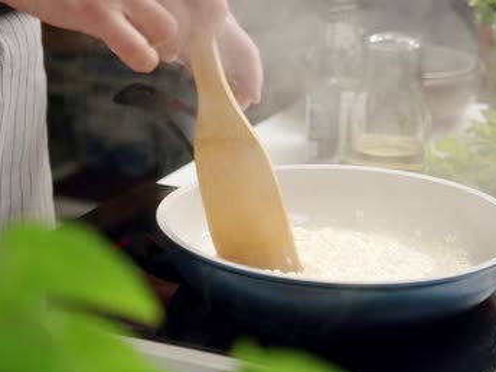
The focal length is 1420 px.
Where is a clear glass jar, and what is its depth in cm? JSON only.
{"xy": [391, 107], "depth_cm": 138.9}
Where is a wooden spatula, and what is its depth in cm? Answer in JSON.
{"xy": [237, 173], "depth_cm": 107.5}
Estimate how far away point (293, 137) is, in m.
1.516
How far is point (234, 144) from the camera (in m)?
1.072
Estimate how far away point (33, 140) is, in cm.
138.5
